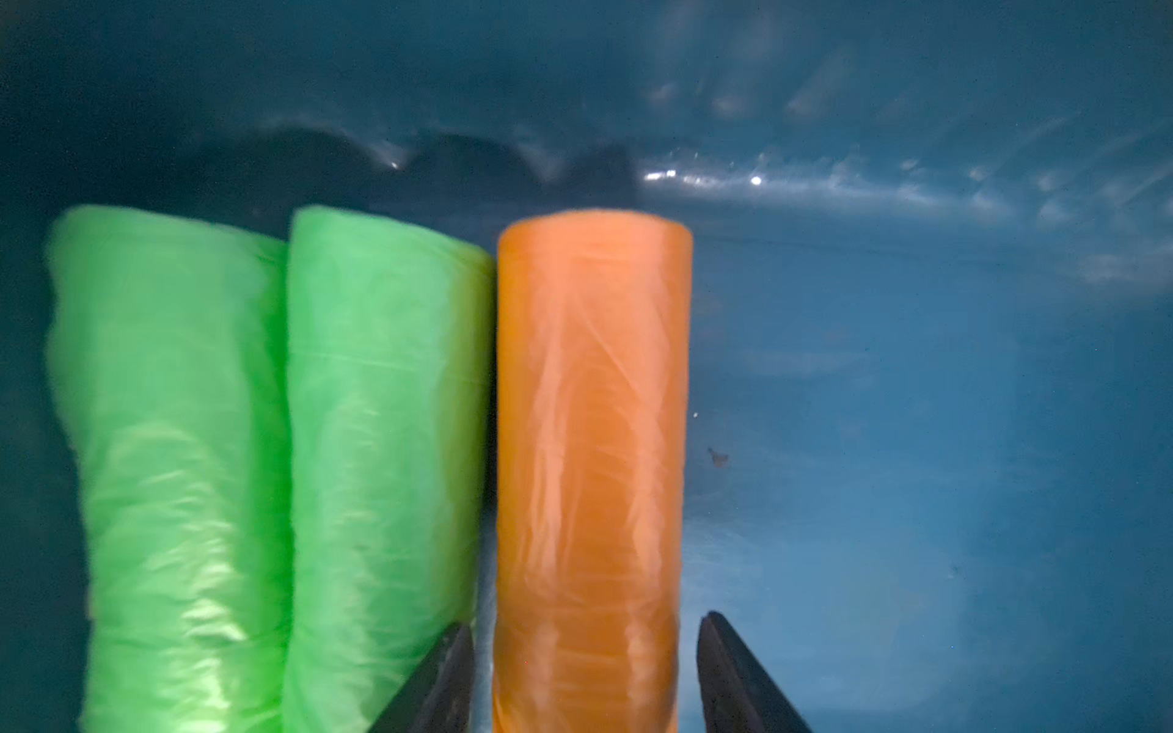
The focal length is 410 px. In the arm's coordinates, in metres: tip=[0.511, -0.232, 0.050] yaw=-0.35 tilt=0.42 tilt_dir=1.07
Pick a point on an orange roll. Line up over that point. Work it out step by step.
Orange roll: at (589, 413)
Where the gripper would land: (579, 625)
Offset right in the picture: about 0.001 m
Offset up in the picture: about 0.047 m
Picture right, in the arm's axes = (cos(yaw), sin(yaw)) = (cos(-0.35), sin(-0.35)) = (0.939, -0.343)
Picture up, in the arm's axes = (-sin(yaw), cos(yaw)) = (0.343, 0.939)
Move = offset right * picture right + offset up * picture up = 0.001 * (0.939, -0.343) + 0.047 * (0.343, 0.939) = (0.017, 0.044) m
New position = tip + move = (0.511, -0.232) + (0.017, 0.044) = (0.528, -0.188) m
Distance to move = sqrt(0.017^2 + 0.044^2) = 0.047 m
Lined up before the move (within 0.02 m)? 0.047 >= 0.02, so no
